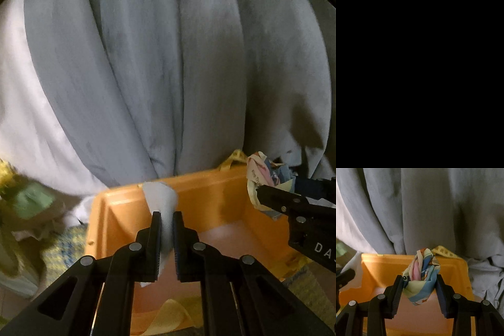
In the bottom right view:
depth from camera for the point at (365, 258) 10.3 inches
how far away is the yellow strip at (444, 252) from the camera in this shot 8.7 inches
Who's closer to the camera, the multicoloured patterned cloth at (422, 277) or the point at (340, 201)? the multicoloured patterned cloth at (422, 277)
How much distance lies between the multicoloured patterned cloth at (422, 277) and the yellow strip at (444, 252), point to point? 4.9 inches
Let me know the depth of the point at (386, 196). 7.8 inches
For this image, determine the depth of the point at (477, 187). 5.6 inches
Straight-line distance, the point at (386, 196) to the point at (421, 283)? 8.0 inches
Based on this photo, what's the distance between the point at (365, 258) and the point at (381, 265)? 2.2 inches
